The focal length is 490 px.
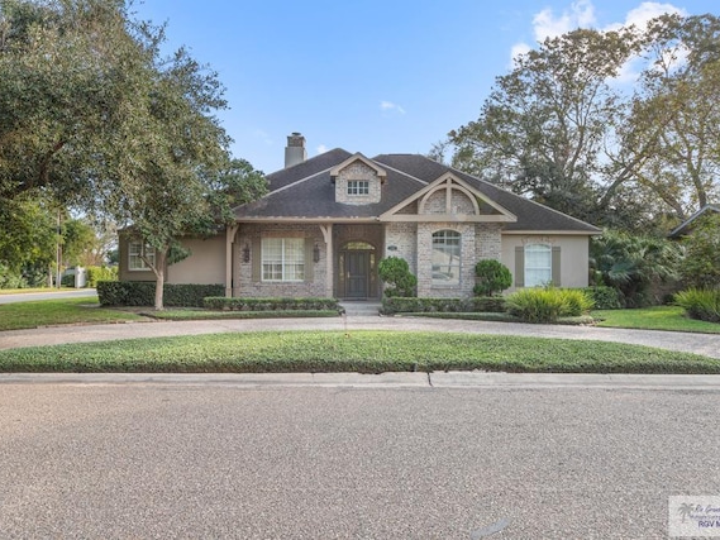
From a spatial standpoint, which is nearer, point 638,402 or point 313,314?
point 638,402

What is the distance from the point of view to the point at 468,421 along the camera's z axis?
515cm

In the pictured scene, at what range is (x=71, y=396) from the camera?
6204 mm

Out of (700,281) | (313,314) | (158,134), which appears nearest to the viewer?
(158,134)

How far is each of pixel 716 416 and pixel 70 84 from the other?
36.3 ft

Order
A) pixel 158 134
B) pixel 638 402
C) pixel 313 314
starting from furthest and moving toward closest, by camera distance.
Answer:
pixel 313 314 → pixel 158 134 → pixel 638 402

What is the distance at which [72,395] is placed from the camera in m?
6.28

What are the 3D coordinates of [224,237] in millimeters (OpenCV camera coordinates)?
(-5523, -1344, 20056)

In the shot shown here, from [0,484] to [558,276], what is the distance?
64.6ft

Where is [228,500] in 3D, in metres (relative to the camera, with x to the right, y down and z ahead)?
(-0.89, 1.55, 3.32)

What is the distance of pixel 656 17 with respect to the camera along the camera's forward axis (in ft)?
99.1

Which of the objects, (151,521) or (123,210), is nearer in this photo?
(151,521)

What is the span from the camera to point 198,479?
3.65 metres

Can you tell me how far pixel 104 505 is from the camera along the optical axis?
129 inches

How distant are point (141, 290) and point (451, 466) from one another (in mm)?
18181

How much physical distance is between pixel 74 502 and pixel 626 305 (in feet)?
66.2

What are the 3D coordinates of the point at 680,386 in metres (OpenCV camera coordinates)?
(4.48, 1.63, 6.90)

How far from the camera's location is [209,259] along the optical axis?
65.8ft

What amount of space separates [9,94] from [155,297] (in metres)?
11.6

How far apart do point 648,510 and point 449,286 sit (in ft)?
51.4

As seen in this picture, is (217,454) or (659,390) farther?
(659,390)

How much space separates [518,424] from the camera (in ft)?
16.6

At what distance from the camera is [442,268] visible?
18778mm
